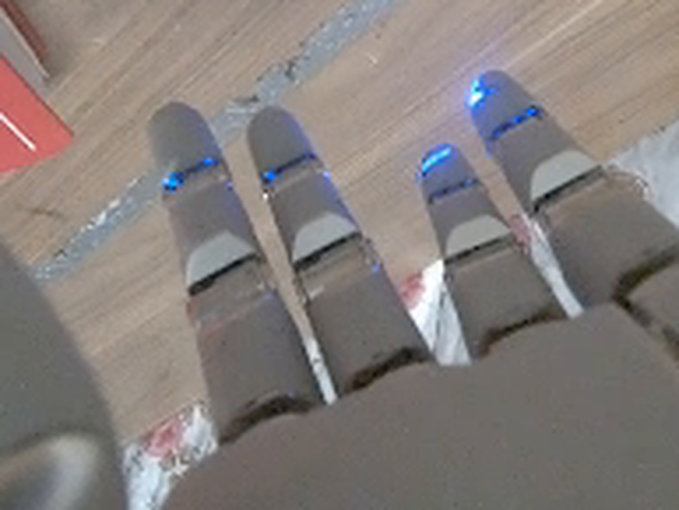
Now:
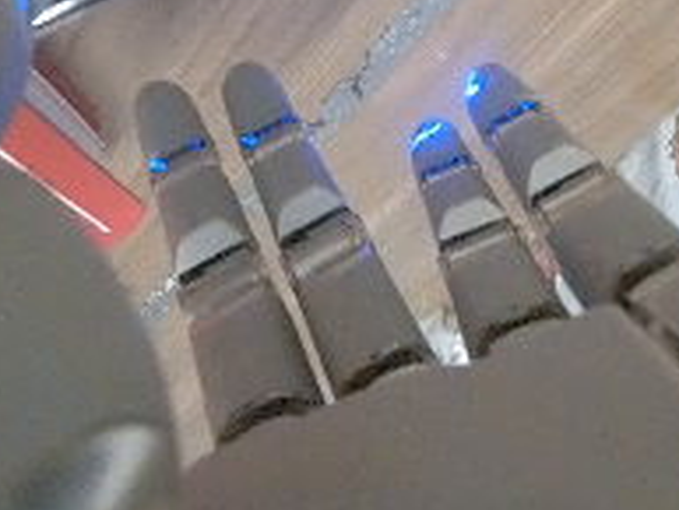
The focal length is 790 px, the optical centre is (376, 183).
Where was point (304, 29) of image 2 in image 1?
[243, 10]
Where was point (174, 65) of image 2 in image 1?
[120, 19]
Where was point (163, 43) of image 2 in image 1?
out of view
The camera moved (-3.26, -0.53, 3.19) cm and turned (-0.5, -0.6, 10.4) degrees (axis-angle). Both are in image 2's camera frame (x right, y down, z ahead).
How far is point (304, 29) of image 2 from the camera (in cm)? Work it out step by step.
Match in image 1: (243, 10)
Lens distortion: small, but non-square pixels can throw off triangulation
Depth: about 26.3 cm
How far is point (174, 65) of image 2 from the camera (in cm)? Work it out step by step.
Match in image 1: (120, 19)
Lens distortion: small, but non-square pixels can throw off triangulation
Depth: about 24.6 cm
